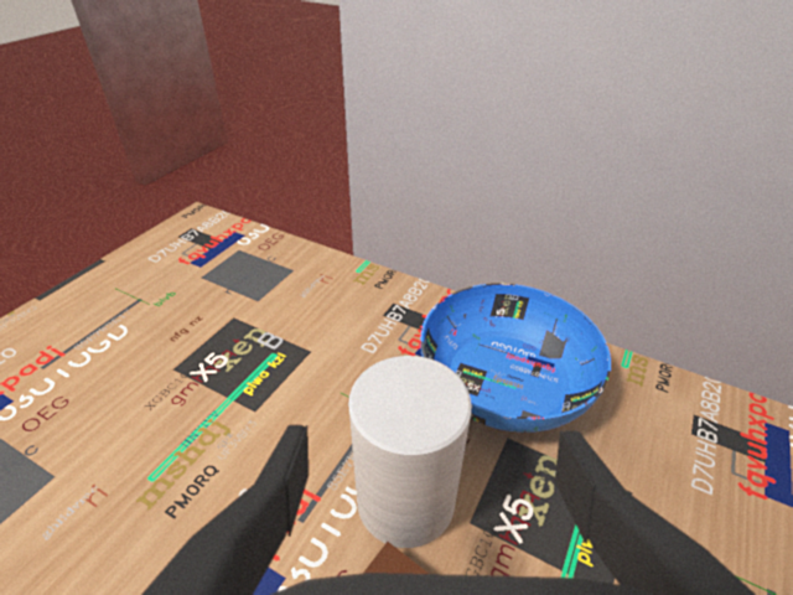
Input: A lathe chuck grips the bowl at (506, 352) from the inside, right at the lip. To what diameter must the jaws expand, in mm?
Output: 110
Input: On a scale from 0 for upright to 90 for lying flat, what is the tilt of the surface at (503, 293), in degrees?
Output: 9
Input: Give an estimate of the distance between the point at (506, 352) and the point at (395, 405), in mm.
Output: 152
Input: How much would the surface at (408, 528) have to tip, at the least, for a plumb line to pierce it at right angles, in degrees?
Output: 90
